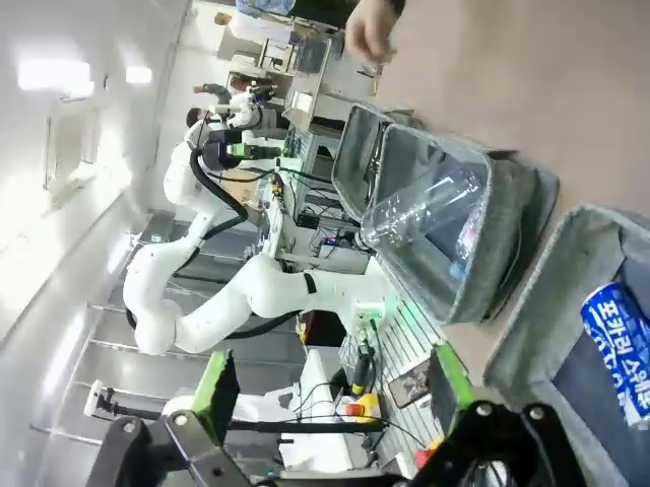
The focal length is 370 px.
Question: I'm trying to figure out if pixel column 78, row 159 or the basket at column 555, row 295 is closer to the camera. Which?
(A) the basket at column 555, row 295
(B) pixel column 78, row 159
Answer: A

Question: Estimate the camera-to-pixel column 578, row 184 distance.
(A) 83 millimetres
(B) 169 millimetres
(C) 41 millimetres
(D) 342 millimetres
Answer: D

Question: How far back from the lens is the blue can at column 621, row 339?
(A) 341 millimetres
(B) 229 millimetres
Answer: B

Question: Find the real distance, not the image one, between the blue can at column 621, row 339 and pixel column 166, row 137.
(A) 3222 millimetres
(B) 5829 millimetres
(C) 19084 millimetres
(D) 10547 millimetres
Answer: B

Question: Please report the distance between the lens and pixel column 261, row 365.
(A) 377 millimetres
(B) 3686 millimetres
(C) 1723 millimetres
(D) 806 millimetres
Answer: B

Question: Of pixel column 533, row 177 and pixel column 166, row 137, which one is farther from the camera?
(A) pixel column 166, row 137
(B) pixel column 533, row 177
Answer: A

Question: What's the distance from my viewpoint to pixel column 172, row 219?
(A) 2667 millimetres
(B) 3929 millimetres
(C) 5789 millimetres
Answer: C

